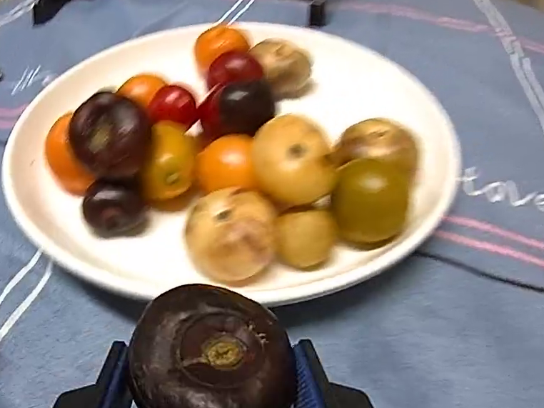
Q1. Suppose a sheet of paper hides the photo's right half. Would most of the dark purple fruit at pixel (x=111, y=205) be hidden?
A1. no

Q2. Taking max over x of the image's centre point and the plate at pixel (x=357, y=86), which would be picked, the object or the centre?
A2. the object

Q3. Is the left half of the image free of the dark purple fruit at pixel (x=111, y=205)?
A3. no

